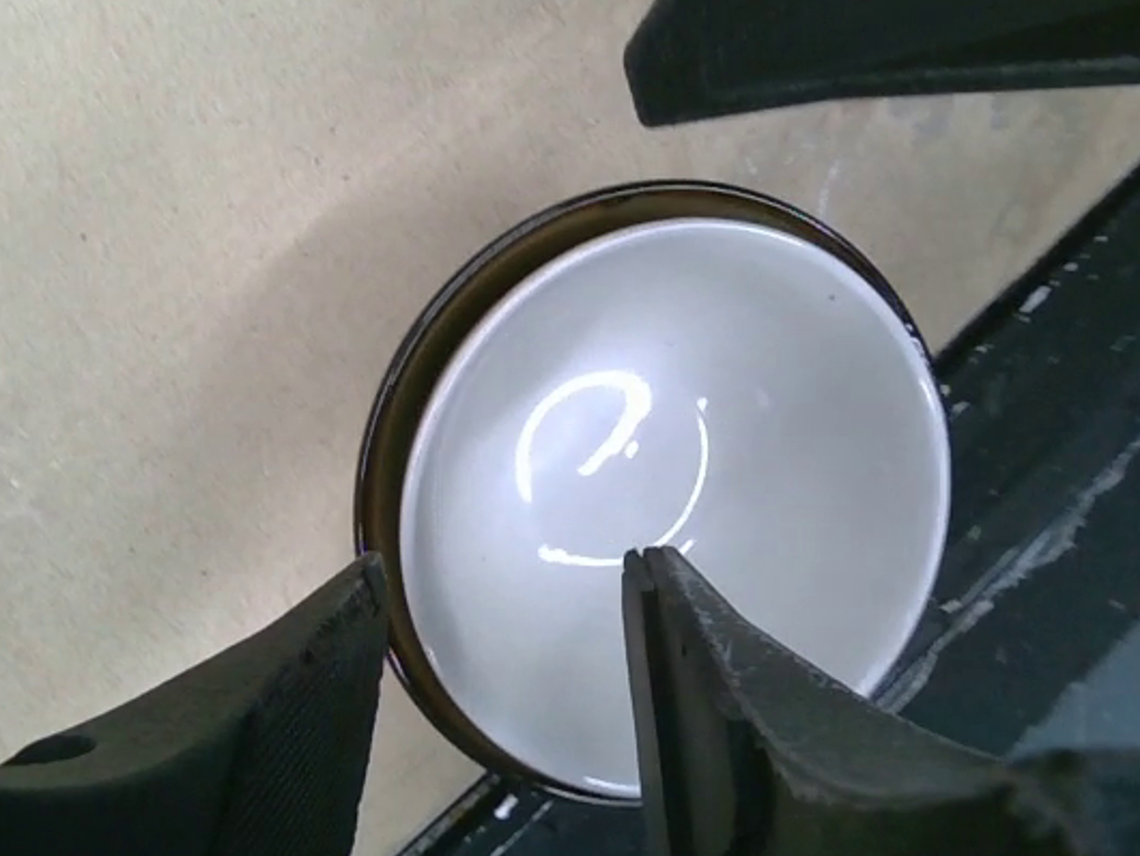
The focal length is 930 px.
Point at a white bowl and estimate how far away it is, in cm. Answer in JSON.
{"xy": [687, 403], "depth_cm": 20.9}
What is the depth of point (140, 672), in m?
0.22
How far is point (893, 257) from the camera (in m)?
0.27
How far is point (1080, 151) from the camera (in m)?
0.28
